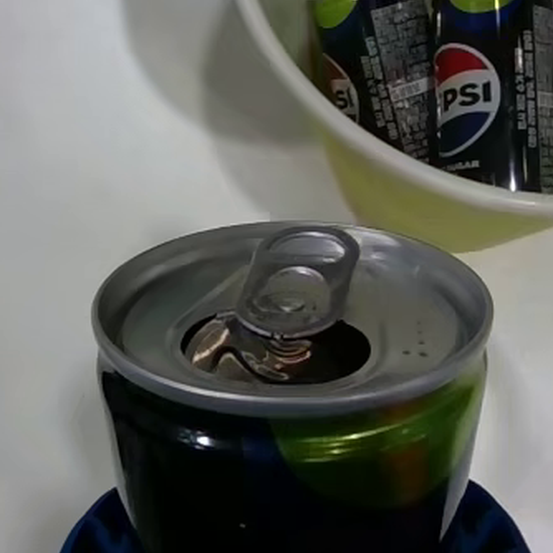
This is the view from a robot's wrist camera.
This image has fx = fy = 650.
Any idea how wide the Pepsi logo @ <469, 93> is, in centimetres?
Looks like 2.7 centimetres.
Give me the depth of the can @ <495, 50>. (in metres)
The depth is 0.265 metres.
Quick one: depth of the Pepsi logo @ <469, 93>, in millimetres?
Looks like 270 millimetres.
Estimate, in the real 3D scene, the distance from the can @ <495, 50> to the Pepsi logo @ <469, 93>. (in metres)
It's about 0.020 metres.
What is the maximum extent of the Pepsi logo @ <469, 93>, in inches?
I make the Pepsi logo @ <469, 93> about 1.6 inches.
